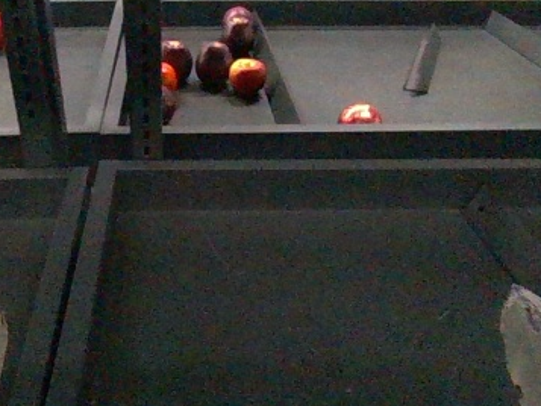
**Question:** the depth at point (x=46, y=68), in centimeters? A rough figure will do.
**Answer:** That's 77 cm.

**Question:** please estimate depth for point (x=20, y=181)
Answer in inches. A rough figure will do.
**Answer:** Looks like 31 in.

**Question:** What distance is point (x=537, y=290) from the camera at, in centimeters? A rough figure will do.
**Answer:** Somewhere near 76 cm.

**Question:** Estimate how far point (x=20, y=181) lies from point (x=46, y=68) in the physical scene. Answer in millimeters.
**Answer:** That's roughly 155 mm.

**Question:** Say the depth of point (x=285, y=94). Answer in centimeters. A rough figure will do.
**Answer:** Roughly 109 cm from the viewpoint.

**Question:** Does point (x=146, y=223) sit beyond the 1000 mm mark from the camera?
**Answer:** No

